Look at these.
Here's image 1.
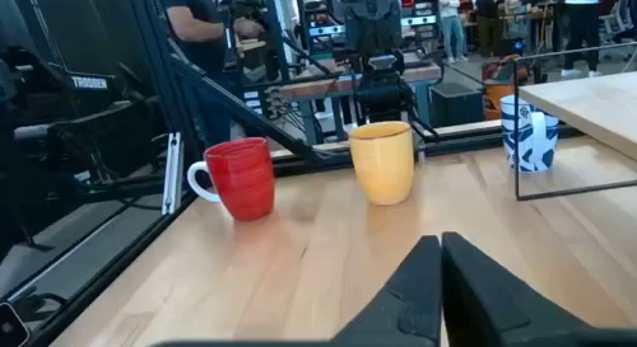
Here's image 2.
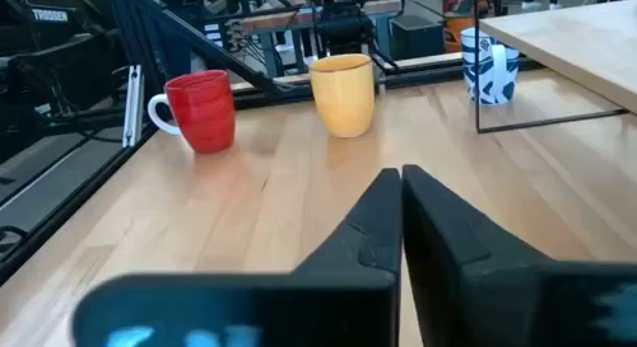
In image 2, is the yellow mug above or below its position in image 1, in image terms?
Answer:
above
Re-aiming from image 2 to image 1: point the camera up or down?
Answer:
up
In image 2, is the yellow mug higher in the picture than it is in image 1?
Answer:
yes
